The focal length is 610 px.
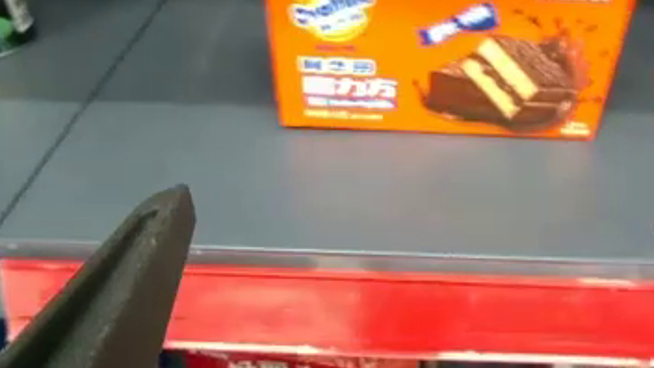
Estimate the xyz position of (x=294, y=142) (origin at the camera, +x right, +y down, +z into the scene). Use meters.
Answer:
(-0.018, -0.024, 0.364)

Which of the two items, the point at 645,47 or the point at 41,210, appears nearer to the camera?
the point at 41,210

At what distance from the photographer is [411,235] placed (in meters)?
0.298

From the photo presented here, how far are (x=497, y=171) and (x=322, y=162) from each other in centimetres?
9.9

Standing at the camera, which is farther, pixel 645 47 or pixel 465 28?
pixel 645 47

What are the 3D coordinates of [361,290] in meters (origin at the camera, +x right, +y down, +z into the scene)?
(0.017, 0.050, 0.279)

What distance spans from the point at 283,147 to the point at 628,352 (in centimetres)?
21.5

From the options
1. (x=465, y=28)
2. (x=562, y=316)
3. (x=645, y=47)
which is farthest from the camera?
(x=645, y=47)

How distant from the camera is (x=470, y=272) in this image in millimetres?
280

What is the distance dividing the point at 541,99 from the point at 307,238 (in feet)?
0.531

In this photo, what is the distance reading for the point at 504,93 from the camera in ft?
1.146

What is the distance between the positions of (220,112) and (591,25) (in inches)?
8.77

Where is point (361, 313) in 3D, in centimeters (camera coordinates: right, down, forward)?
(1.7, 6.1, 28.3)

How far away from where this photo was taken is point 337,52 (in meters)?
0.347

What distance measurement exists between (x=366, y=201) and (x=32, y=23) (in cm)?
30.2

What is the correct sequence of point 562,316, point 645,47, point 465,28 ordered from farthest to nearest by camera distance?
point 645,47 → point 465,28 → point 562,316

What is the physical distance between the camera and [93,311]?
0.301 ft

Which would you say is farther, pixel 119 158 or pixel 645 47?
pixel 645 47

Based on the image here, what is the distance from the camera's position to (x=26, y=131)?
379mm

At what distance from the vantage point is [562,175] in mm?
328

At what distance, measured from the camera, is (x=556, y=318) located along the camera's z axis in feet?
0.890

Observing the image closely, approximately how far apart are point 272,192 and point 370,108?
83 millimetres

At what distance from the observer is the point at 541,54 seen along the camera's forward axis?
33.3 cm
